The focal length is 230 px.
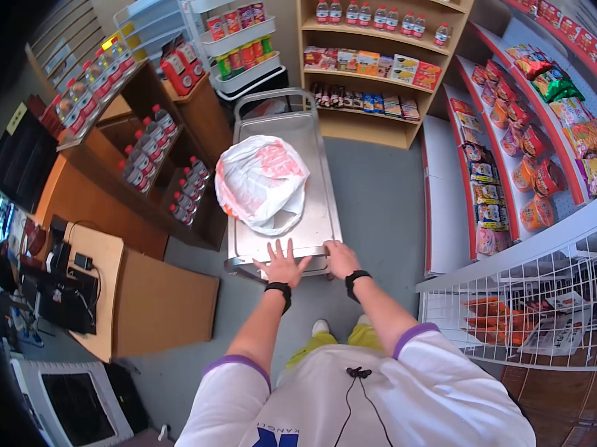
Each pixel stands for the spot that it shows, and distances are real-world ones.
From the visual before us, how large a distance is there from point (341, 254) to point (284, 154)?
0.554 metres

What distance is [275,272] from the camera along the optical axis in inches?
22.23

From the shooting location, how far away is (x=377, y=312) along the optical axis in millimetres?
375

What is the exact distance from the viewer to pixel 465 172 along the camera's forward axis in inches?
42.40

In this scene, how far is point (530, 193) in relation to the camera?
572mm

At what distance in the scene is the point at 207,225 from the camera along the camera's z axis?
4.646 feet

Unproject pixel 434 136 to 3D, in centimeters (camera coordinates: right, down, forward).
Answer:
(111.9, -75.1, 158.2)

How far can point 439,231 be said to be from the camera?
1.316 meters

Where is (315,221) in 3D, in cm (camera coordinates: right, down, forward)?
(6.4, -0.7, 84.4)

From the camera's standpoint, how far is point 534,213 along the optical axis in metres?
0.491

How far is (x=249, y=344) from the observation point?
1.086 ft

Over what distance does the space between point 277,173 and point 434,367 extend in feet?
2.746

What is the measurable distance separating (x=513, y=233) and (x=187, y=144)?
161.6cm

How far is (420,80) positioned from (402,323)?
1566 millimetres

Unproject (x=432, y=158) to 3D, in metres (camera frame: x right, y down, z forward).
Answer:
(1.075, -0.541, 1.581)

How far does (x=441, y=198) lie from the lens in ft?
4.545
